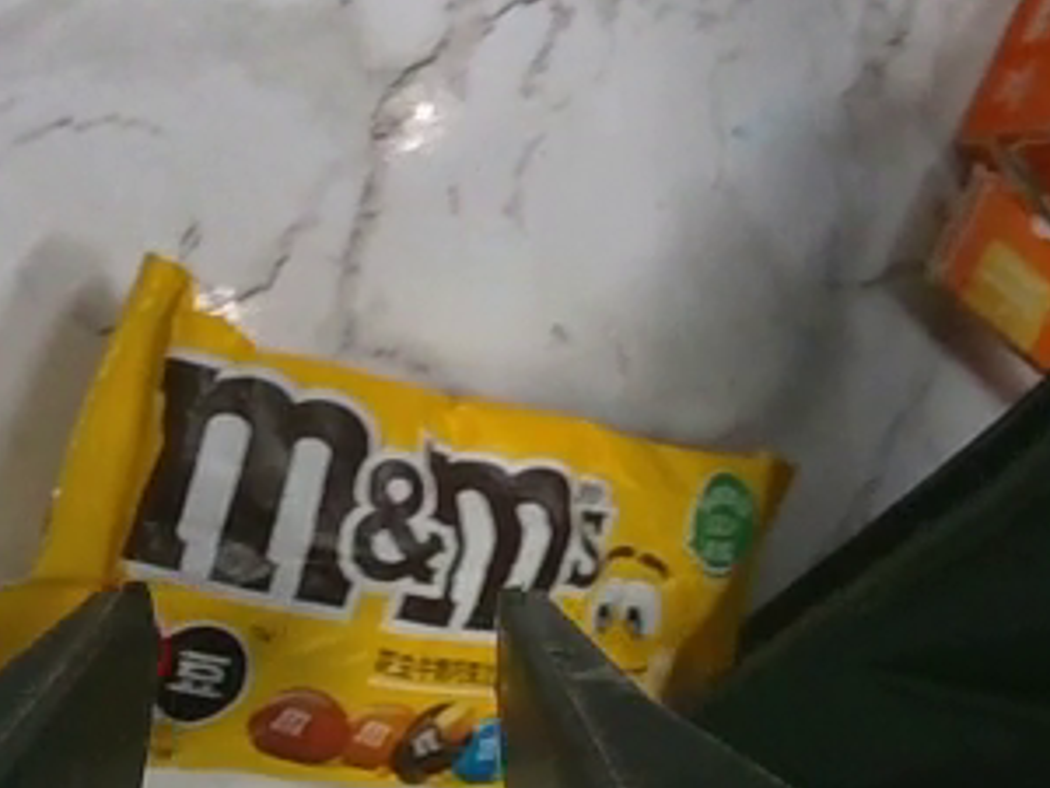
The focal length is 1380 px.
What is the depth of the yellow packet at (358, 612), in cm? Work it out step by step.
True size ~ 5.3 cm
Edges: (306, 775), (429, 392)
Apparent size = sqrt((429 - 306)**2 + (775 - 392)**2) = 402 px
Depth = focal length * true size / apparent size = 1380 * 5.3 / 402 = 18.2 cm
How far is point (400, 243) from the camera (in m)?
0.199
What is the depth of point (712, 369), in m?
0.235
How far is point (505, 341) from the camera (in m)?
0.211
